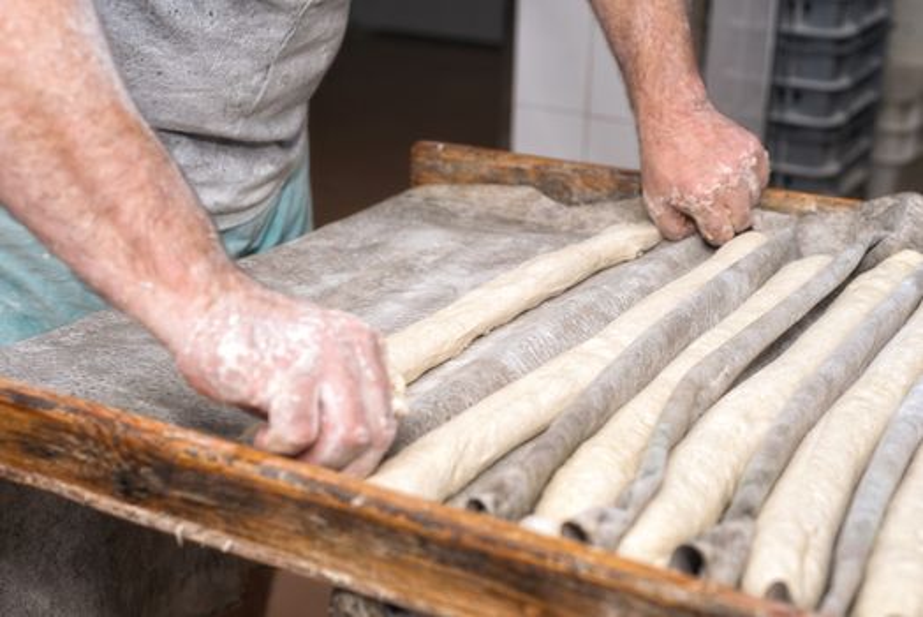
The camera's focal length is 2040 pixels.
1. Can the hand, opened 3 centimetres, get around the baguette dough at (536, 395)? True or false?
false
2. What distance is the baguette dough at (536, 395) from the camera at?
Depth: 194.0 centimetres.
